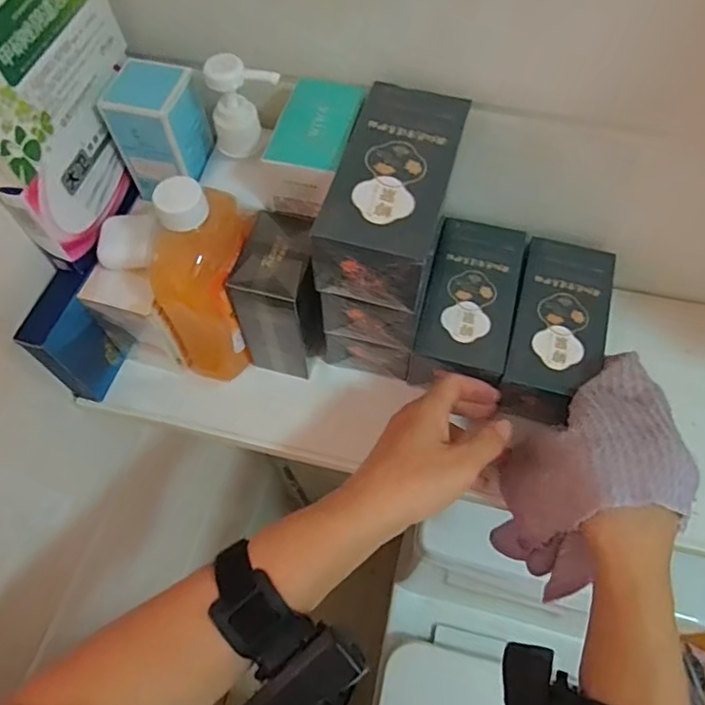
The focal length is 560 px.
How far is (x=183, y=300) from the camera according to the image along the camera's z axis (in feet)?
1.201

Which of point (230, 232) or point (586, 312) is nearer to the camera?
point (230, 232)

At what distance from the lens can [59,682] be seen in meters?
0.288

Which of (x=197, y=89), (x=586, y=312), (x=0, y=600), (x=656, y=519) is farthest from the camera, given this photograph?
(x=0, y=600)

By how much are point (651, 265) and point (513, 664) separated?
33.3 cm

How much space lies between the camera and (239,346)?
43.4 centimetres

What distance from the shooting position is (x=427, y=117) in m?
0.361

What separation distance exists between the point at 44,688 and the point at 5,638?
0.243 m

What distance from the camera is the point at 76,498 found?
52.1 cm

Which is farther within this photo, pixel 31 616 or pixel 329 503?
pixel 31 616

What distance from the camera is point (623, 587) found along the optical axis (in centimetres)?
31.4

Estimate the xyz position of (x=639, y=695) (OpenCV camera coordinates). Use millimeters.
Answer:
(151, 180, 296)

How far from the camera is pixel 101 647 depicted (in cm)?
30.0

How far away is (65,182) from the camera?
0.366 m

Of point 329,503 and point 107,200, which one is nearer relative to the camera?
point 329,503

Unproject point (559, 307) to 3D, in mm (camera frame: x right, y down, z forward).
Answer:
(156, -34, 425)

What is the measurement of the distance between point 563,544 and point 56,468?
427 millimetres

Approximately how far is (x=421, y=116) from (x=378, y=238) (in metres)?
0.104

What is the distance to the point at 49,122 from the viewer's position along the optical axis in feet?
1.119

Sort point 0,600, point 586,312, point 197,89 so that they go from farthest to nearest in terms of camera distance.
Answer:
1. point 0,600
2. point 586,312
3. point 197,89

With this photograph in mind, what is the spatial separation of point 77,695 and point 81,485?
269 mm

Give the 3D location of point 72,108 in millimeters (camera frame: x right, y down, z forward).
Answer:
(-178, -155, 358)

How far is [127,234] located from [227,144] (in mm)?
95
